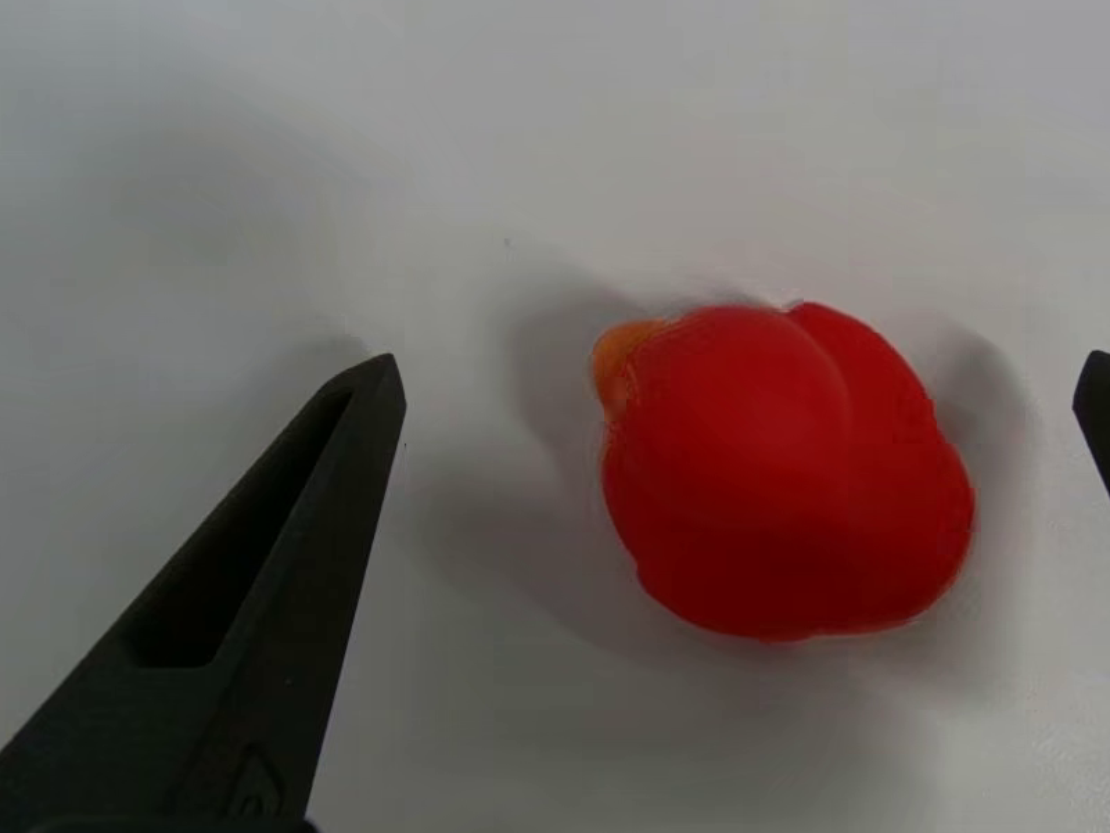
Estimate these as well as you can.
- Could you tell me whether the duck at pixel [786, 470] would fit into a gap 6.1 centimeters wide? Reply YES or NO.
- YES
- Give me the range from the camera to the duck at pixel [786, 470]. (in cm)
- 10.2 centimeters
